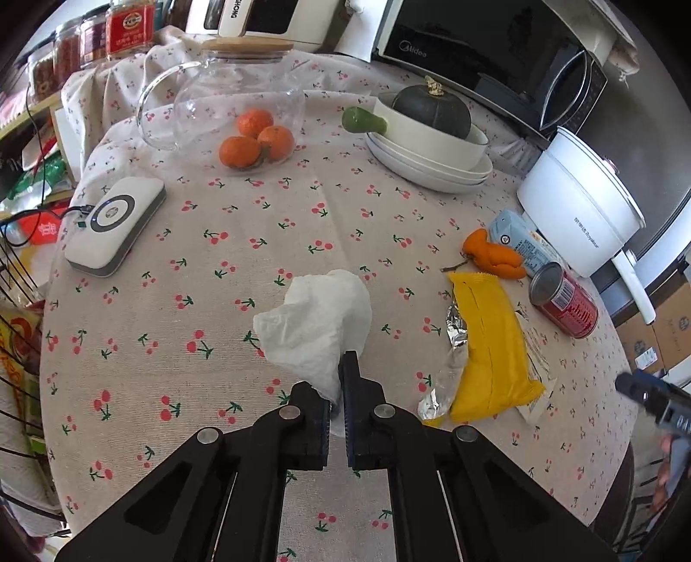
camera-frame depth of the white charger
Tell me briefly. 13.6 centimeters.
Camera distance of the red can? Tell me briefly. 18.3 centimeters, roughly.
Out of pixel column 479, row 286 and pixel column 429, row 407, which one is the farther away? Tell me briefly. Farther: pixel column 479, row 286
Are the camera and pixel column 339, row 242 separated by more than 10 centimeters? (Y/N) Y
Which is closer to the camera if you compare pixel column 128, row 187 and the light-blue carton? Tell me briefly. It looks like pixel column 128, row 187 is nearer.
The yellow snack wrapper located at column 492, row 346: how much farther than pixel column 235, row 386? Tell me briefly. About 3.0 centimeters.
